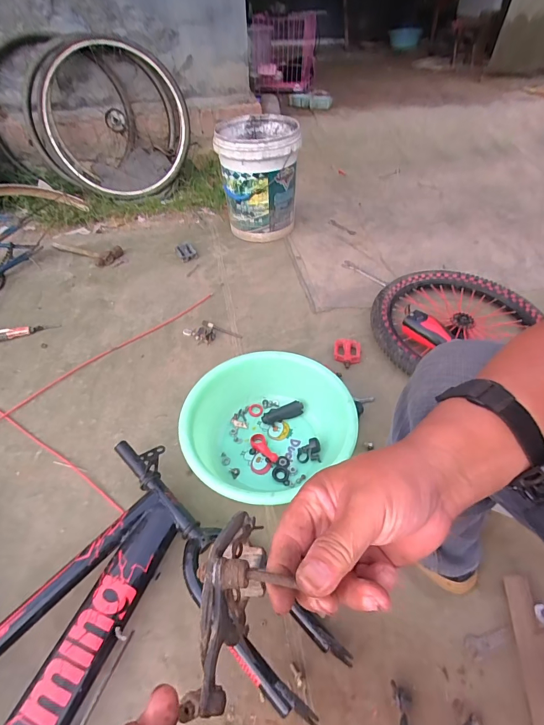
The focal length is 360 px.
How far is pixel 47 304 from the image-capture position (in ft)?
3.972

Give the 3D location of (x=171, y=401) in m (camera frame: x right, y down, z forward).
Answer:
(-0.254, 0.098, 0.915)

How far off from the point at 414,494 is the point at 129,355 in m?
0.948

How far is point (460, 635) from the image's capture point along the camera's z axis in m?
0.596

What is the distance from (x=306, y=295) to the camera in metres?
1.207

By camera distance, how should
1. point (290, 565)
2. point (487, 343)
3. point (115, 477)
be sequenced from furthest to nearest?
point (115, 477) → point (487, 343) → point (290, 565)

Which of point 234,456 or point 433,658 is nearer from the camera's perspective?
point 433,658

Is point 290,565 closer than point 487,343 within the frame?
Yes

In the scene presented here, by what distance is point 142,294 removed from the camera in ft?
4.003

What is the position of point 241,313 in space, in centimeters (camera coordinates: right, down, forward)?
(-9.3, -15.1, 112.4)

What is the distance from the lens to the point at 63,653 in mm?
526

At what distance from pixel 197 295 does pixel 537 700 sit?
3.898 feet

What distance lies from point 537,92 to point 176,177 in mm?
1747

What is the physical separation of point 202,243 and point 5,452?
39.89 inches

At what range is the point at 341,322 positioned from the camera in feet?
3.643

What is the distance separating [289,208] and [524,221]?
0.888 m

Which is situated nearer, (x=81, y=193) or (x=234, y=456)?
(x=234, y=456)

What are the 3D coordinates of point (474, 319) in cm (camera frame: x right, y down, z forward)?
(56.2, -11.9, 100.8)

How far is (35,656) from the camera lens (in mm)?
583

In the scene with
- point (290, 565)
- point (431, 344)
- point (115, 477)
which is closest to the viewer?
point (290, 565)

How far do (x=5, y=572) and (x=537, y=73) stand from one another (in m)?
2.652

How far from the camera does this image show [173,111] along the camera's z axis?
174.7cm

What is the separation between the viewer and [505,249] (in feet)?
4.143
